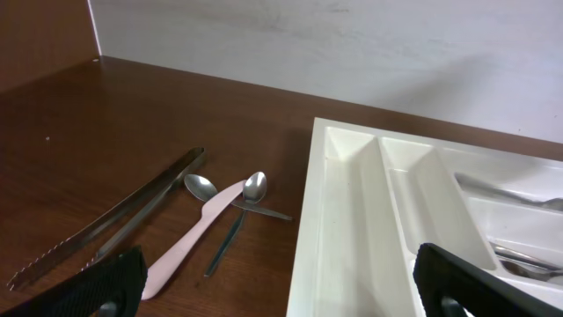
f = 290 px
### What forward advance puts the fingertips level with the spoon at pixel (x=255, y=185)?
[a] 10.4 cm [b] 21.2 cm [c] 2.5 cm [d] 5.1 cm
b

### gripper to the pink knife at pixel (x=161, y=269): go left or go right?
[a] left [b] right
a

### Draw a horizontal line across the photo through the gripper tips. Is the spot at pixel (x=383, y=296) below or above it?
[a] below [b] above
a

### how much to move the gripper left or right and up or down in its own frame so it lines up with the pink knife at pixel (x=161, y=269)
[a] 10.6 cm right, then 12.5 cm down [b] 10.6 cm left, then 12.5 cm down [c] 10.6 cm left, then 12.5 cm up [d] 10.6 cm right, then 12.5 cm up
b

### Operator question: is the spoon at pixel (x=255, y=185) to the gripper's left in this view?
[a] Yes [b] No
a

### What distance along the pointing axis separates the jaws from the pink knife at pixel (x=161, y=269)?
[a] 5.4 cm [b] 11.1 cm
b

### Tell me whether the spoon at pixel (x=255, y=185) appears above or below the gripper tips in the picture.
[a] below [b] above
b

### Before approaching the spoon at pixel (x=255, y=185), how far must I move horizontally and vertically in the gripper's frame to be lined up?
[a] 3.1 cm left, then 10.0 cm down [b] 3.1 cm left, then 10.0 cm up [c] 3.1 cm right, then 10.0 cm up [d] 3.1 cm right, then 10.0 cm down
a

